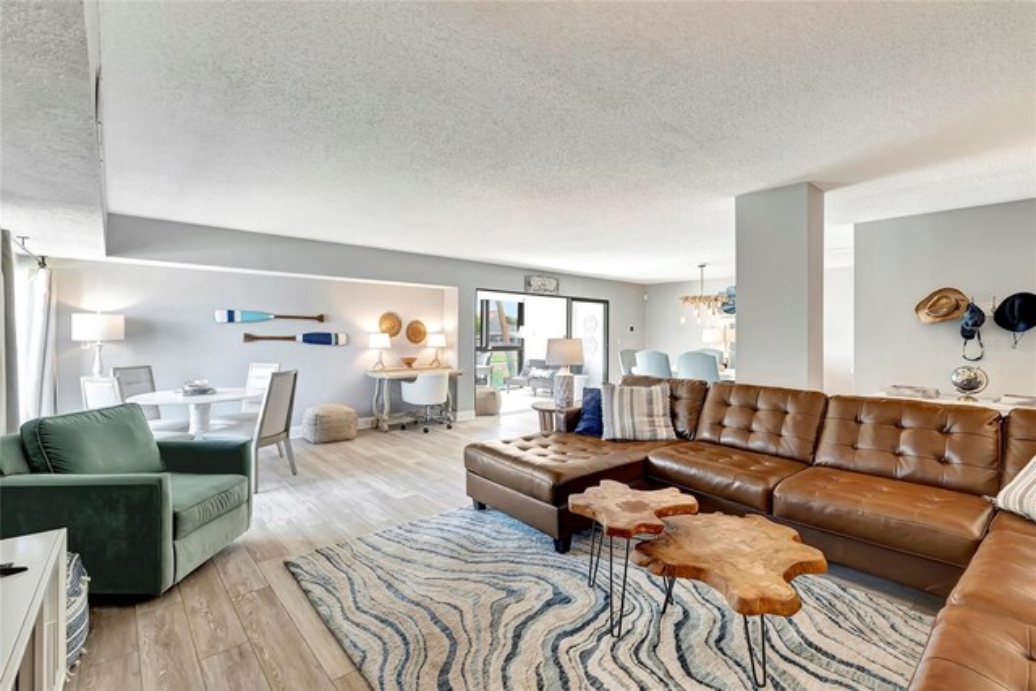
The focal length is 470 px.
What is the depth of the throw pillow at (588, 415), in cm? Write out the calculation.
Edge pixels: (594, 387), (587, 435)
Physical size ≈ 37.6 cm
Apparent size = √((594 - 587)² + (435 - 387)²) = 49 px
Depth = focal length · physical size / apparent size = 470 · 37.6 / 49 = 360.7 cm
